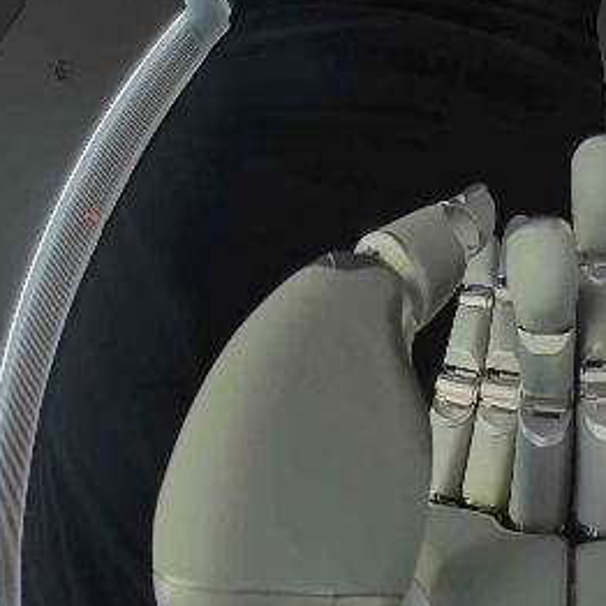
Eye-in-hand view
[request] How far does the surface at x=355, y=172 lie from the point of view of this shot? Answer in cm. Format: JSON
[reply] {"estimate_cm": 79}
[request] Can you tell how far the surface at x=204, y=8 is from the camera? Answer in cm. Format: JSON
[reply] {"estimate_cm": 132}
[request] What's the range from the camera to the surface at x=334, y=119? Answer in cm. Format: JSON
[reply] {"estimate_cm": 89}
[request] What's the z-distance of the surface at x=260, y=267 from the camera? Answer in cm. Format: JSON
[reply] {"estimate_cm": 82}
